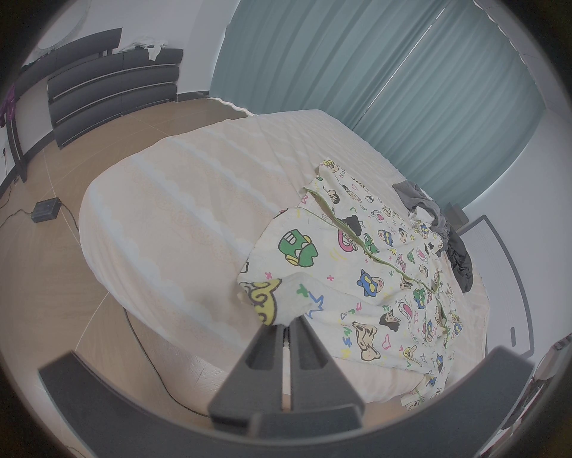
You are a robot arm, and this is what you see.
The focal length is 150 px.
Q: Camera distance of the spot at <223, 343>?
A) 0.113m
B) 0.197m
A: A
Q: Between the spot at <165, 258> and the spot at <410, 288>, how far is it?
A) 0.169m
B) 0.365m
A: B
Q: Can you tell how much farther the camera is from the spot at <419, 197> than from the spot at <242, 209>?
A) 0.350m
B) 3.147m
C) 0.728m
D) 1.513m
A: A
